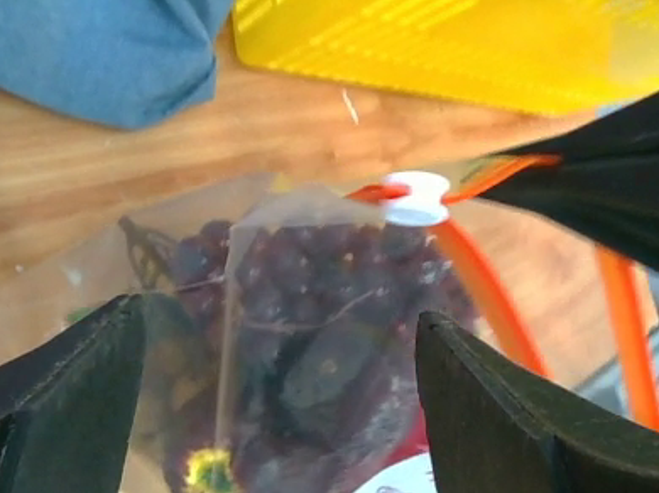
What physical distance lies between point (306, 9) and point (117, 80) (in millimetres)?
111

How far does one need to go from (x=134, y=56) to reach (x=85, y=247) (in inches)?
4.27

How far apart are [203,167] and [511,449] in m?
0.349

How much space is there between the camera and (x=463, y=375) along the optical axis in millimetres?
107

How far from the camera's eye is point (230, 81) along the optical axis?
435 mm

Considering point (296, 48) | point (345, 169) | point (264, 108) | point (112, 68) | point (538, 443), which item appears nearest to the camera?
point (538, 443)

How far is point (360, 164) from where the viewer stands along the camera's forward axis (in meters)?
0.501

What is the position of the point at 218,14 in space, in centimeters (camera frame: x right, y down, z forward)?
(-6.4, -13.4, 37.4)

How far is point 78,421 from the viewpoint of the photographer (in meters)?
0.100

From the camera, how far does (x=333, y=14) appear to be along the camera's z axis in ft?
1.171

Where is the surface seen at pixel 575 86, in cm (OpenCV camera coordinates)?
(20.2, -13.2, 55.5)

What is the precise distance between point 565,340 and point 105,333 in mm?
590

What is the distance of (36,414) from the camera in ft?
0.268

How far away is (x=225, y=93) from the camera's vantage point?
43.1cm

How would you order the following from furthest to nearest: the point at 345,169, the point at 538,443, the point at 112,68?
1. the point at 345,169
2. the point at 112,68
3. the point at 538,443

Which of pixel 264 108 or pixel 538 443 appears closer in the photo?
pixel 538 443

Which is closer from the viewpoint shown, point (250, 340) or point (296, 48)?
point (250, 340)

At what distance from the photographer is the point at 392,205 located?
0.159 m

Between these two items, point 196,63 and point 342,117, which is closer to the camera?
point 196,63

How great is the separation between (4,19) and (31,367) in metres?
0.268

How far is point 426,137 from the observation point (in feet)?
1.829

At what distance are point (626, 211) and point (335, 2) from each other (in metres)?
0.200

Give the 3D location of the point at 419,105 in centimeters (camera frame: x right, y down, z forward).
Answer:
(7.5, -11.8, 55.7)
